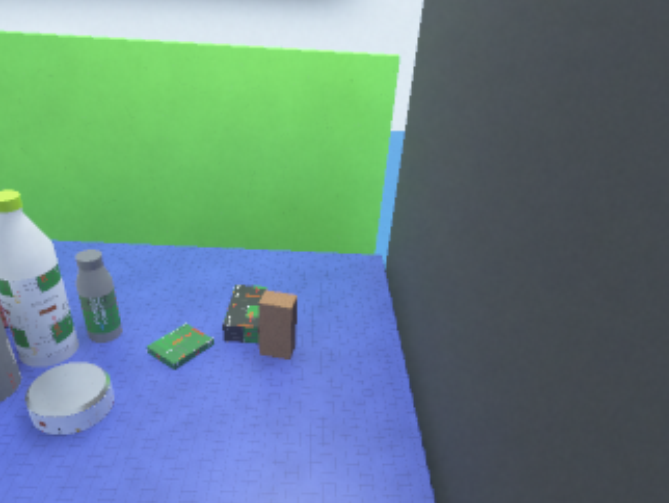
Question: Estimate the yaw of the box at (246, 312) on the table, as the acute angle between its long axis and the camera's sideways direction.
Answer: 89°

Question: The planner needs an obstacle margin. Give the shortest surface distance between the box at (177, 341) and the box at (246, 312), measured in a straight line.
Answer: 1.4 cm

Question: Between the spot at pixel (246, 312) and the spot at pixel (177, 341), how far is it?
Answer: 9.8 cm

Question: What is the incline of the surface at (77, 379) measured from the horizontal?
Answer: 0°

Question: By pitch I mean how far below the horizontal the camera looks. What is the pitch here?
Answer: 28°

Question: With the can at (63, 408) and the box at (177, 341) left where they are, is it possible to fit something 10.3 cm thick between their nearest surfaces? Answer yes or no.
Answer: no

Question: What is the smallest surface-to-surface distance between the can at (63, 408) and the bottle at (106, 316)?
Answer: 7.5 cm

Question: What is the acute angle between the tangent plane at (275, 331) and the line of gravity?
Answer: 0°

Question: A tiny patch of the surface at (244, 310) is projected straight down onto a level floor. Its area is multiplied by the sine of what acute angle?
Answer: 90°

